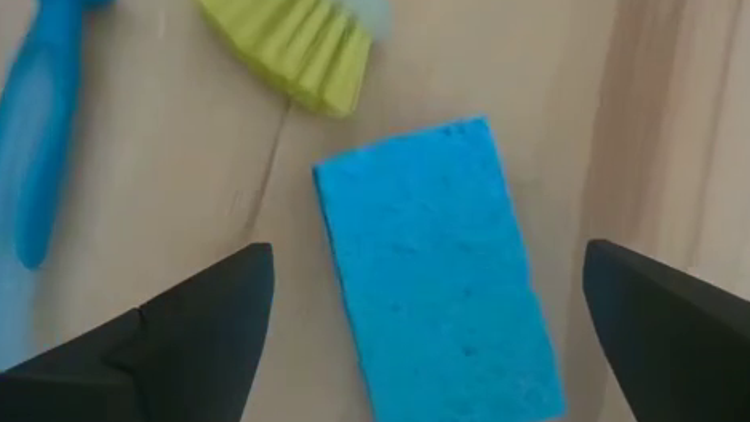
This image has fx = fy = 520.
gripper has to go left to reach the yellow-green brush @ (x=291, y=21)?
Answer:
Yes.
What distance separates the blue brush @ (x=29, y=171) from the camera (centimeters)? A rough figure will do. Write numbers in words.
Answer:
Fifteen centimetres.
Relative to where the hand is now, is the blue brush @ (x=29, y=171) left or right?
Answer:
Left.
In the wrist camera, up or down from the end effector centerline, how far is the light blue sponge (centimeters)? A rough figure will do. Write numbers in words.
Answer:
Four centimetres down.
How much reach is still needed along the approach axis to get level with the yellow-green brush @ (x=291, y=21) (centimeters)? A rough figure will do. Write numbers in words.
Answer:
Seven centimetres.
